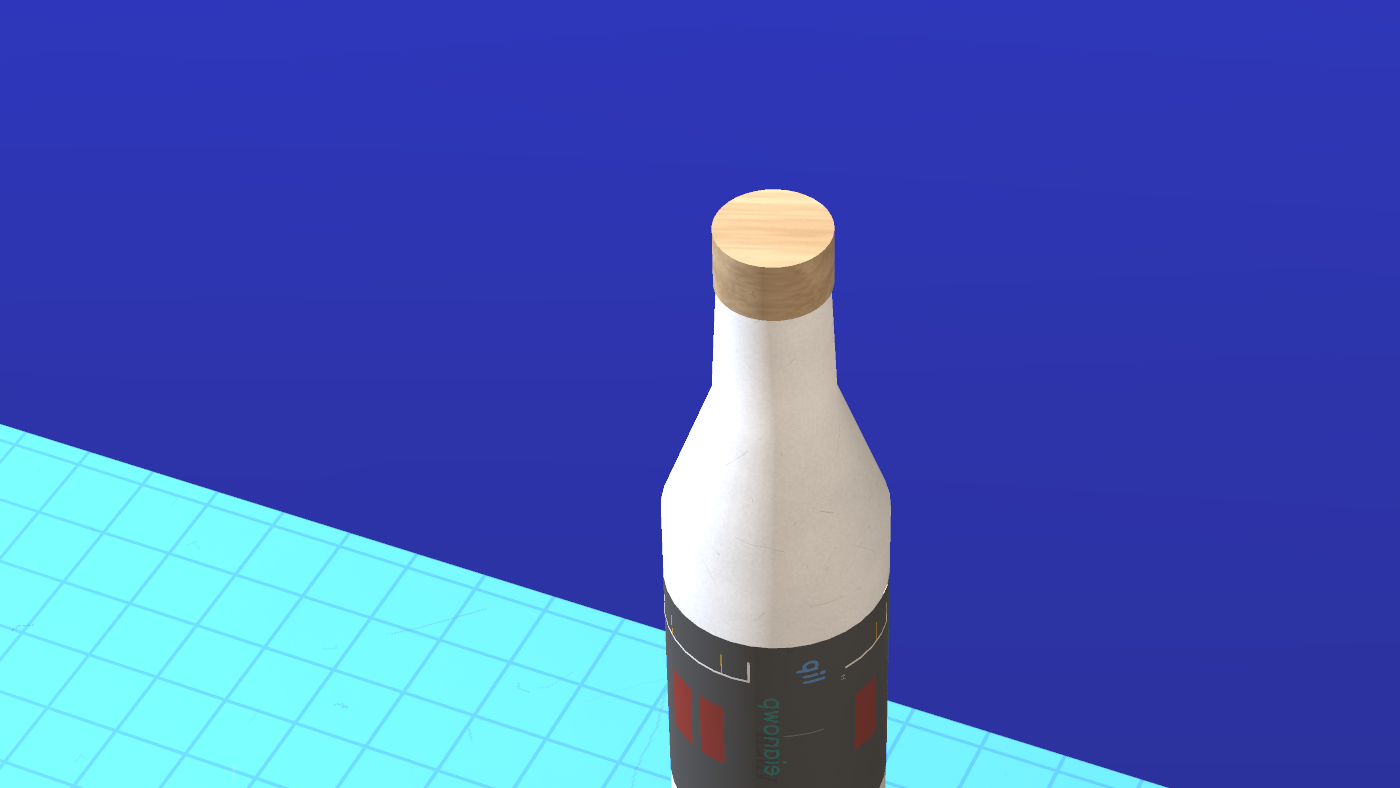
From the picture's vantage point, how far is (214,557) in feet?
3.76

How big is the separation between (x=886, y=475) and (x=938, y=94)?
0.679 feet

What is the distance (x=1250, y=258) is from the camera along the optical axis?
4.549 feet

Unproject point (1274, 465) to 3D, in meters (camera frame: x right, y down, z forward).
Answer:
(0.226, 0.028, 1.448)

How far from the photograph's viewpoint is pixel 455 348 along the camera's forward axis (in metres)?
1.61

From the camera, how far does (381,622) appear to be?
1.12m

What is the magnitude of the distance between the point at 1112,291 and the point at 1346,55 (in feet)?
0.52

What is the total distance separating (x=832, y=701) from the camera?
3.184 ft

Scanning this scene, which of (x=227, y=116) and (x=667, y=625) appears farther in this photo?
(x=227, y=116)

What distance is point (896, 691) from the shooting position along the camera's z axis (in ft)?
5.34

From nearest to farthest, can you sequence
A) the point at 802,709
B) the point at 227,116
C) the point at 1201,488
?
1. the point at 802,709
2. the point at 1201,488
3. the point at 227,116

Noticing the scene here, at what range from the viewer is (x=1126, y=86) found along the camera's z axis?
4.461 feet

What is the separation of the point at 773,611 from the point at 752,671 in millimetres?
23

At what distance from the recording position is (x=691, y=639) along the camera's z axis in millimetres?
965

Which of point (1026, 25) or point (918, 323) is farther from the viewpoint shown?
point (918, 323)

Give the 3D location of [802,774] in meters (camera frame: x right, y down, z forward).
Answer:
(0.027, 0.102, 0.985)

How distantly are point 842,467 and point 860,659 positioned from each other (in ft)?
0.20
